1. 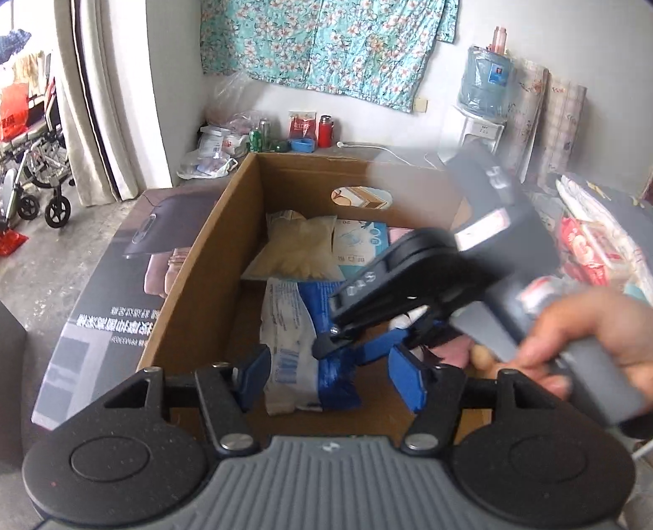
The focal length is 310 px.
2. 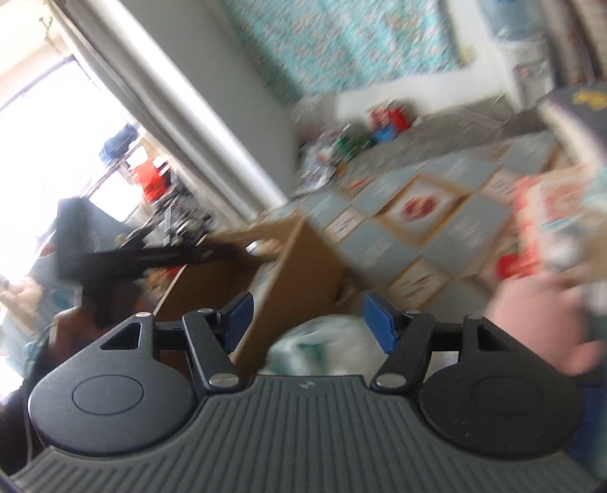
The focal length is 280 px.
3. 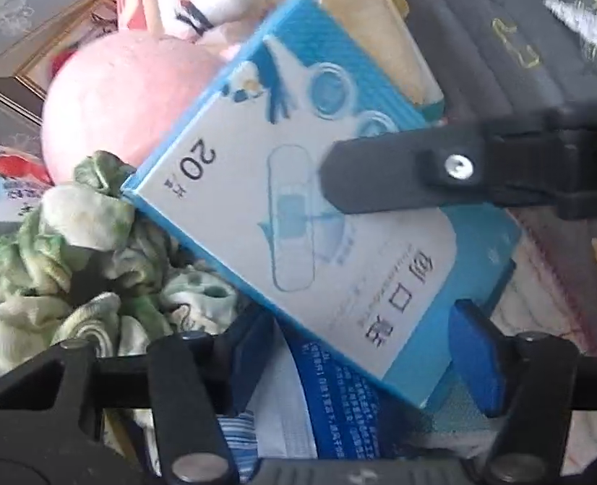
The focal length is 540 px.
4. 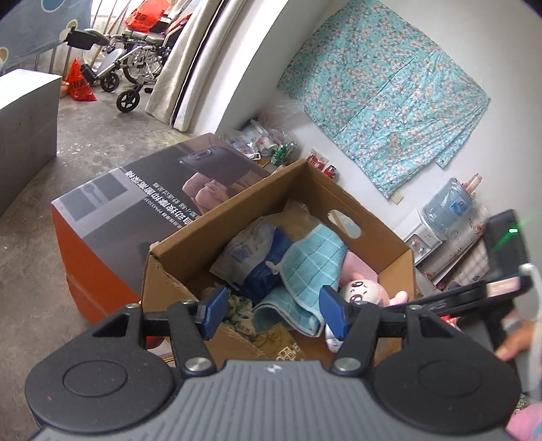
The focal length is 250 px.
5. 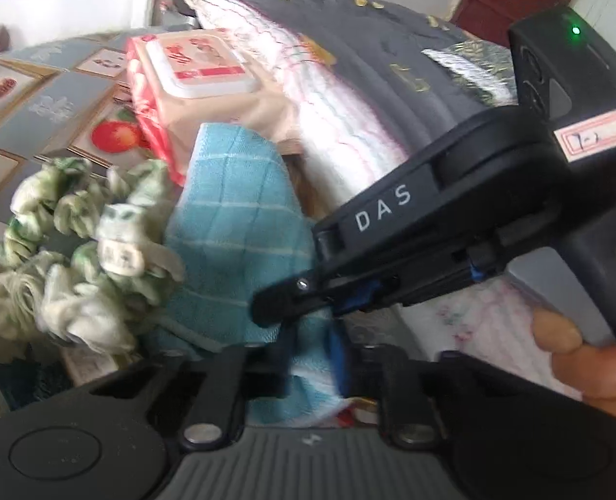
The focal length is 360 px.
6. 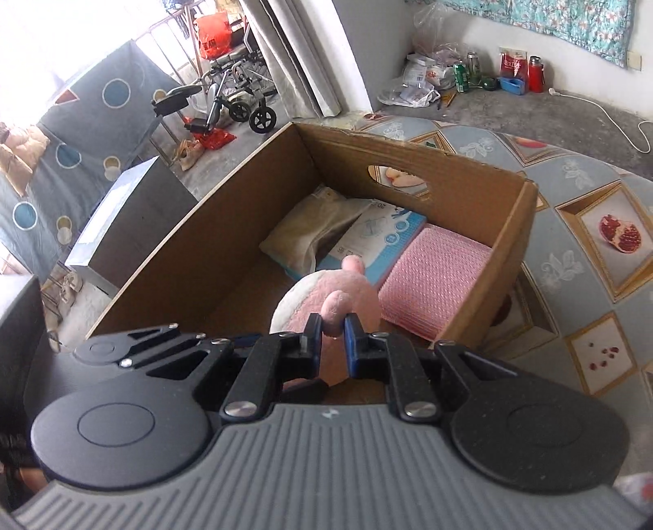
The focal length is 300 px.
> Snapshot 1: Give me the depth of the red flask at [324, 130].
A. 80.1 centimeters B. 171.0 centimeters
B. 171.0 centimeters
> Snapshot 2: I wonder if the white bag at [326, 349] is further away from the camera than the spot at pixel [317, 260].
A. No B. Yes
A. No
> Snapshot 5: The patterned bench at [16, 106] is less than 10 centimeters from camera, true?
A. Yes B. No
B. No
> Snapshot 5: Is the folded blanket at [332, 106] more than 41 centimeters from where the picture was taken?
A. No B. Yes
A. No
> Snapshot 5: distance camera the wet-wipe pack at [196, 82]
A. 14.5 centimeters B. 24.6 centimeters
B. 24.6 centimeters
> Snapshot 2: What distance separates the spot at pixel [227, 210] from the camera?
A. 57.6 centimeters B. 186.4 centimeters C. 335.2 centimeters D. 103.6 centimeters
B. 186.4 centimeters
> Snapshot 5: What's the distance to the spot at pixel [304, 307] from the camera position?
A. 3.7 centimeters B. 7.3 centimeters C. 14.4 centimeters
C. 14.4 centimeters
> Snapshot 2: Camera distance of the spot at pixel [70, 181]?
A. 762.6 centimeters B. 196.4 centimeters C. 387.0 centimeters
B. 196.4 centimeters
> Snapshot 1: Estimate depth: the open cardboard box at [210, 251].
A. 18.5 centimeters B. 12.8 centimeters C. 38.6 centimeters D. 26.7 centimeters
D. 26.7 centimeters
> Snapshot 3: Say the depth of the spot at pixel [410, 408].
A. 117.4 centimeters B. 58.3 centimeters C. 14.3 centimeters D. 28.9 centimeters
C. 14.3 centimeters
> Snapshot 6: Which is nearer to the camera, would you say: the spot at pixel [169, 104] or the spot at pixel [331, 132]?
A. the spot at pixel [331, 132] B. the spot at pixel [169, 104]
A. the spot at pixel [331, 132]
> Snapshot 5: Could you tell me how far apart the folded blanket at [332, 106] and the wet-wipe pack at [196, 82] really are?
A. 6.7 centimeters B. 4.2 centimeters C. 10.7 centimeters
C. 10.7 centimeters
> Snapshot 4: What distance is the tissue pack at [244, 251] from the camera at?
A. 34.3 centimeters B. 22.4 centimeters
A. 34.3 centimeters
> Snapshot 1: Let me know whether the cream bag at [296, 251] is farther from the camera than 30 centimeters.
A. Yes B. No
A. Yes
